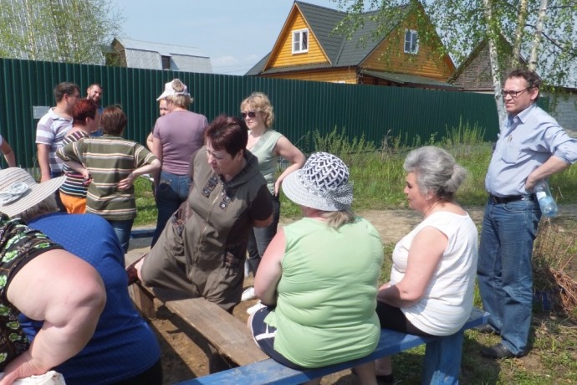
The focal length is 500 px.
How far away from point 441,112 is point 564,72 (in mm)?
8970

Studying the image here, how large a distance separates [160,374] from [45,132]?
307 cm

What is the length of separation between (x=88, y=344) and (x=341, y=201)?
114cm

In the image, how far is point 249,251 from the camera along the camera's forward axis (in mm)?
4254

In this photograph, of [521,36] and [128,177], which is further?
[521,36]

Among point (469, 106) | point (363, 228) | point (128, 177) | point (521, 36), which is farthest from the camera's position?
point (469, 106)

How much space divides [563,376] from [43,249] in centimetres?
314

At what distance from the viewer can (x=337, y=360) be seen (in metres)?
2.23

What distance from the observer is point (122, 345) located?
5.92 feet

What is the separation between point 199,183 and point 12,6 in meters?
21.0

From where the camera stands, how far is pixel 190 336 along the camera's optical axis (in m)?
3.59

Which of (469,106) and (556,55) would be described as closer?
(556,55)

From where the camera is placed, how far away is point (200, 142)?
13.9ft

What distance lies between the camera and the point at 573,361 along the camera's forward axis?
3.30 metres

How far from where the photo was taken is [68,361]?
1.71m

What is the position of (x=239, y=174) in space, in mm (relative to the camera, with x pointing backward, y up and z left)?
(-2775, 99, 269)

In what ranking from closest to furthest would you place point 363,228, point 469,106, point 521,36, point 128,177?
point 363,228
point 128,177
point 521,36
point 469,106

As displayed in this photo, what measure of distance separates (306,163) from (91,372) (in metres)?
1.21

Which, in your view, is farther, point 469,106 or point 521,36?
point 469,106

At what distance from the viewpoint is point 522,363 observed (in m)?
3.28

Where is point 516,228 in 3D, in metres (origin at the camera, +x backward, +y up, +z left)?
(-3.23, -0.23, -1.46)

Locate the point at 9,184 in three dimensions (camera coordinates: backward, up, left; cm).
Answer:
(-187, 3, 103)

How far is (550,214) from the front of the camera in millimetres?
3100
